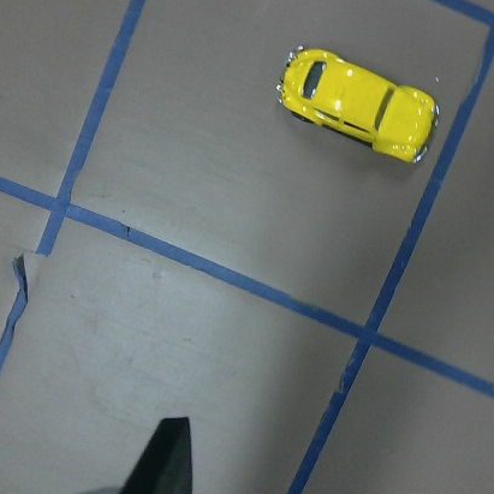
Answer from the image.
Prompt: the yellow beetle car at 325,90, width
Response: 4.5 cm

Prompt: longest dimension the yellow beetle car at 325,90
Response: 11.0 cm

